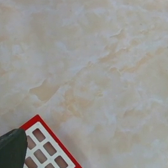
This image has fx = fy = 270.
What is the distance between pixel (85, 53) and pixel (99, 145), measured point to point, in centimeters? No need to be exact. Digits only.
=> 14
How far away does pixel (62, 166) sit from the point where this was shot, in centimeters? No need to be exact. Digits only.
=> 32
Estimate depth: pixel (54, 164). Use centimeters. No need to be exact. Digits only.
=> 32
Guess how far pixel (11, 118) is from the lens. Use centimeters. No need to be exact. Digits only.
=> 38
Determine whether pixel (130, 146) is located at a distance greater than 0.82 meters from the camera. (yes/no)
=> no
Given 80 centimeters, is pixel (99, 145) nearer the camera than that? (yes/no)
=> yes
